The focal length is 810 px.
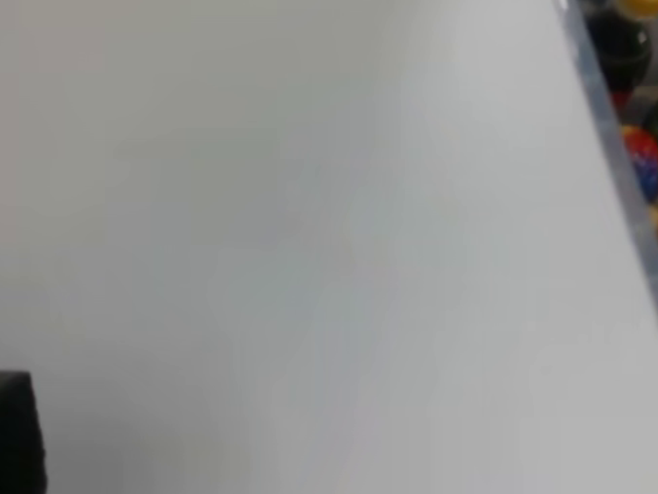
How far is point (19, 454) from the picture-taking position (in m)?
0.11

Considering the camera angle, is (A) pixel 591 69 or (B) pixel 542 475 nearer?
(B) pixel 542 475

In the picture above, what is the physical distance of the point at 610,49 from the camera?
545mm

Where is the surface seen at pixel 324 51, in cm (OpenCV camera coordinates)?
(-0.2, -11.6, 48.1)

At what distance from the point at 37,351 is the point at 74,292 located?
3.3 centimetres

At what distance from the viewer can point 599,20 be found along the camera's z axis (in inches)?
21.41

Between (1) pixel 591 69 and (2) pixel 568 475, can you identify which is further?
(1) pixel 591 69

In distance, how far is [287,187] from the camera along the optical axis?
44.1cm

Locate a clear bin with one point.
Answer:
(606, 77)

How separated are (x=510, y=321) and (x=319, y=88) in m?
0.17

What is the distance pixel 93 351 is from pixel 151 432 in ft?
0.16

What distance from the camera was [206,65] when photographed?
0.47m

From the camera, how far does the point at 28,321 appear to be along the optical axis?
0.40 metres

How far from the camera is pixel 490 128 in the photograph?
46.5cm

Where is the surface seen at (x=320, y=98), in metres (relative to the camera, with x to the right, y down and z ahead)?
(-0.005, -0.085, 0.466)

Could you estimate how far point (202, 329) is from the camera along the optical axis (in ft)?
1.33

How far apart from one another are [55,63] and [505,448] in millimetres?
319
